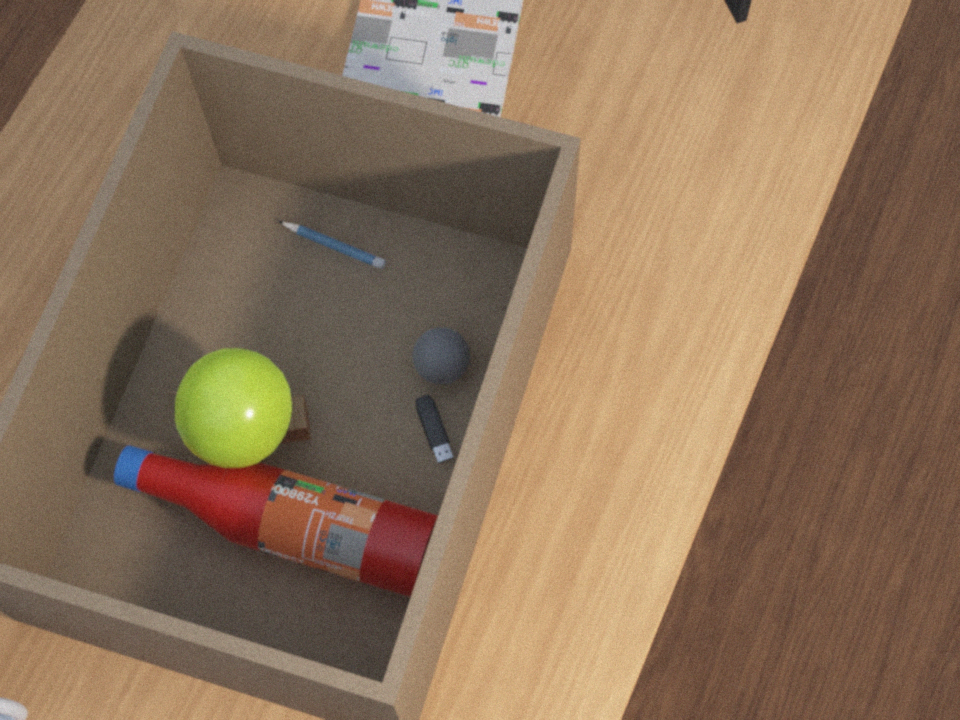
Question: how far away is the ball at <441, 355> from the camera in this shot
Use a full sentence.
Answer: From where the picture was taken, the ball at <441, 355> is about 1.114 m away.

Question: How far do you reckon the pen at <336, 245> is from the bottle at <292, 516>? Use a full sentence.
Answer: Going straight from the pen at <336, 245> to the bottle at <292, 516> covers 0.240 m.

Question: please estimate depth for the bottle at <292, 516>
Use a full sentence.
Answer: The estimated depth of the bottle at <292, 516> from the camera is 1.051 m.

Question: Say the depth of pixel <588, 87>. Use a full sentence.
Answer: The z-distance from the camera to pixel <588, 87> is 1.250 m.

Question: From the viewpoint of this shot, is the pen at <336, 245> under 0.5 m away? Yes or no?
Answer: no

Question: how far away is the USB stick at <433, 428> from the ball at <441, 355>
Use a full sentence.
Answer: The distance from the ball at <441, 355> to the USB stick at <433, 428> is 0.056 m.

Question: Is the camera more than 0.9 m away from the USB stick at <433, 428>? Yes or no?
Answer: yes

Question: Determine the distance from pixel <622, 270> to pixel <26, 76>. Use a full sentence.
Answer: Measured in 3D, the distance from pixel <622, 270> to pixel <26, 76> is 1.437 m.

